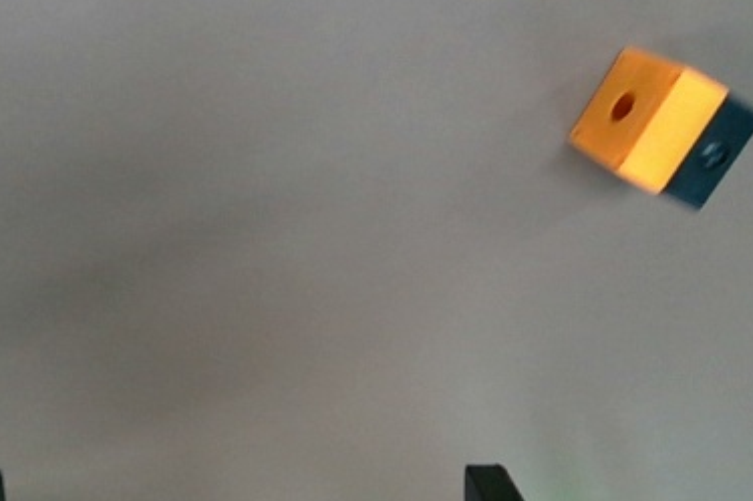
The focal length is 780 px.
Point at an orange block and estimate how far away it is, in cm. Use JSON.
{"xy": [641, 123], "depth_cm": 47.3}
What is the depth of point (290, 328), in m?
0.579
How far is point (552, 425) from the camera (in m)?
0.633
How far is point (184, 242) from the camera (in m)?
0.547
